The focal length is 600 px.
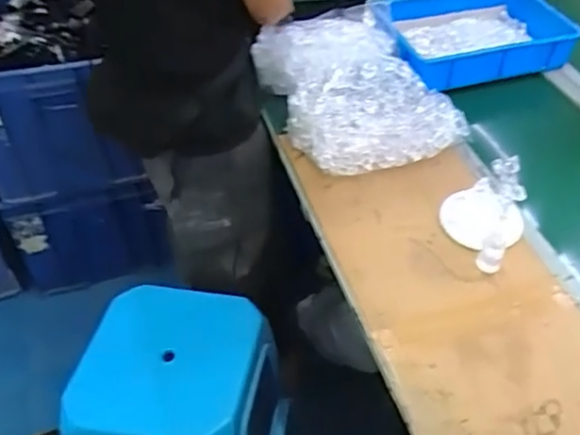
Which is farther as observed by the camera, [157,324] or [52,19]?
[52,19]

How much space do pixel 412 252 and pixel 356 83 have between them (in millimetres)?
363

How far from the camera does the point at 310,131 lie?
1.050m

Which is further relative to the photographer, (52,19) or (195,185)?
(52,19)

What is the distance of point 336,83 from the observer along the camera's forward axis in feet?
3.554

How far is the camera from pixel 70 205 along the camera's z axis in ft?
5.289

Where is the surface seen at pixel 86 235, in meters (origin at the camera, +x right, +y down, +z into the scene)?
(-0.539, 0.044, 1.683)

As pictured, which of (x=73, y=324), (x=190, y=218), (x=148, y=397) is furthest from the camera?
(x=73, y=324)

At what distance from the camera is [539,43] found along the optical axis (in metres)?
1.187

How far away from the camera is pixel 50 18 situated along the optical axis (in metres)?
1.671

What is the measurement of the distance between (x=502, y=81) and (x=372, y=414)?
0.784 meters

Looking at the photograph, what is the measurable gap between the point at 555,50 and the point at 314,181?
2.052 feet

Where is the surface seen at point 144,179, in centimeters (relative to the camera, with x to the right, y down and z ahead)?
(-36.5, -9.8, 157.3)

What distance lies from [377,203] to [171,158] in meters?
0.397

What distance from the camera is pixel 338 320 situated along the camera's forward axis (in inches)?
68.02

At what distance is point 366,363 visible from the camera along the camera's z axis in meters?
1.695

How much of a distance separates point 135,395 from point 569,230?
1.126 metres

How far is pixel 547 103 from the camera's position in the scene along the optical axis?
4.150 ft

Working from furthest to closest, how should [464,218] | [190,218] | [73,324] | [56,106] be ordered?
1. [73,324]
2. [56,106]
3. [190,218]
4. [464,218]

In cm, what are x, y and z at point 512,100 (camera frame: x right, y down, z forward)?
(49.0, -25.7, 126.3)

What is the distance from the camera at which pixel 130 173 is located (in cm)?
155.8

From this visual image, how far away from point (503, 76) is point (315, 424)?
0.876 m

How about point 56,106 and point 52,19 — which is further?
point 52,19
